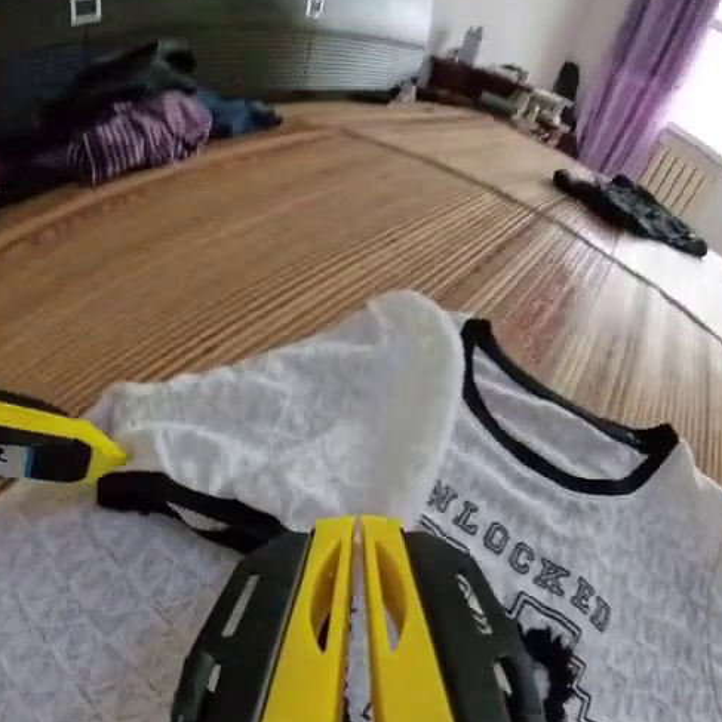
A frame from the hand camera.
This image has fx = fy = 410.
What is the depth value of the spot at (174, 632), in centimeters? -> Maybe 20.5 cm.
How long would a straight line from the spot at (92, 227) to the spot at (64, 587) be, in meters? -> Around 0.514 m, point to point.
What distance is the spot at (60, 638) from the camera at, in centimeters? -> Roughly 18.3 cm from the viewpoint.
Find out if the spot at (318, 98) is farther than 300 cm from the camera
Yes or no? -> no
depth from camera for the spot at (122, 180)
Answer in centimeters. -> I'd estimate 65.9 cm.
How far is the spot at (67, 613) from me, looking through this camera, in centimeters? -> Close to 19.7 cm.
